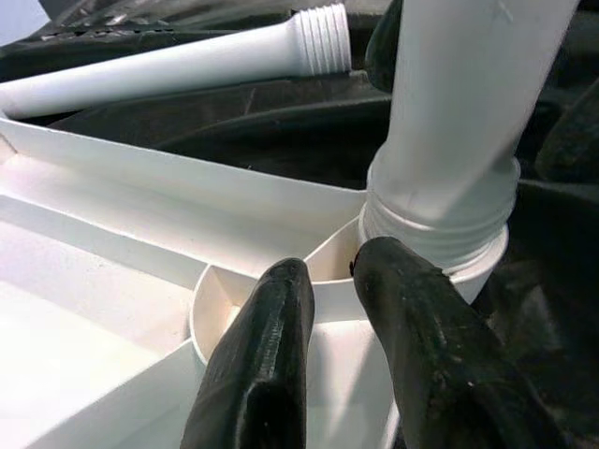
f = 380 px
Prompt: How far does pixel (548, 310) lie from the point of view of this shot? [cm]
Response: I'd say 17.8 centimeters.

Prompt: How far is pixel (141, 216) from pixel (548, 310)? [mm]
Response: It comes to 231 millimeters.

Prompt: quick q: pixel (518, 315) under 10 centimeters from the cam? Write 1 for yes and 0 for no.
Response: 0

